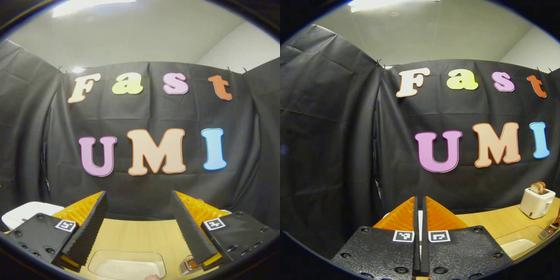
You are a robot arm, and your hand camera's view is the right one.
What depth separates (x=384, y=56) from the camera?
3.131ft

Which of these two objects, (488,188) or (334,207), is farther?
(488,188)

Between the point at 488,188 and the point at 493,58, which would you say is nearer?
the point at 488,188

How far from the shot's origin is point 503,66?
68.7cm

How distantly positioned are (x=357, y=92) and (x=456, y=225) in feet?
2.786

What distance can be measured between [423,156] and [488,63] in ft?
3.294

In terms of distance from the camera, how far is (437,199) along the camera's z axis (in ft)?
2.245

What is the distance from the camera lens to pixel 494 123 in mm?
668

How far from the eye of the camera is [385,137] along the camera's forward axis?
791 mm

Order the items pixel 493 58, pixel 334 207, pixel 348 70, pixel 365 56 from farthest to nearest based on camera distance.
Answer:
1. pixel 493 58
2. pixel 365 56
3. pixel 348 70
4. pixel 334 207

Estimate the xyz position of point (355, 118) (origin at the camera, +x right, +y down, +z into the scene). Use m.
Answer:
(-0.388, -0.148, 0.663)

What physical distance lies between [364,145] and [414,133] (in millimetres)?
327

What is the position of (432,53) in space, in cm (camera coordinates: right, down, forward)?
(15.0, -114.8, 111.3)

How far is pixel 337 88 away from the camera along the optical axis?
0.496 meters

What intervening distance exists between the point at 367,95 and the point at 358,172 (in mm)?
587

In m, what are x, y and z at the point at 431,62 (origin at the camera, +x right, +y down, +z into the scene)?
(0.098, -0.764, 0.872)

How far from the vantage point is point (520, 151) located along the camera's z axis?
61.5 cm

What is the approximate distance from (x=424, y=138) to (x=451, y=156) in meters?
0.211

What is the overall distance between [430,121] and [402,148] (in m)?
0.271

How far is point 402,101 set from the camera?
871 millimetres

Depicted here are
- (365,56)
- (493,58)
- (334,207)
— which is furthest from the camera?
(493,58)

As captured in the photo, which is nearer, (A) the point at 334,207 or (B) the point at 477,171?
(A) the point at 334,207

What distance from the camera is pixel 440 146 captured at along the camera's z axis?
750mm
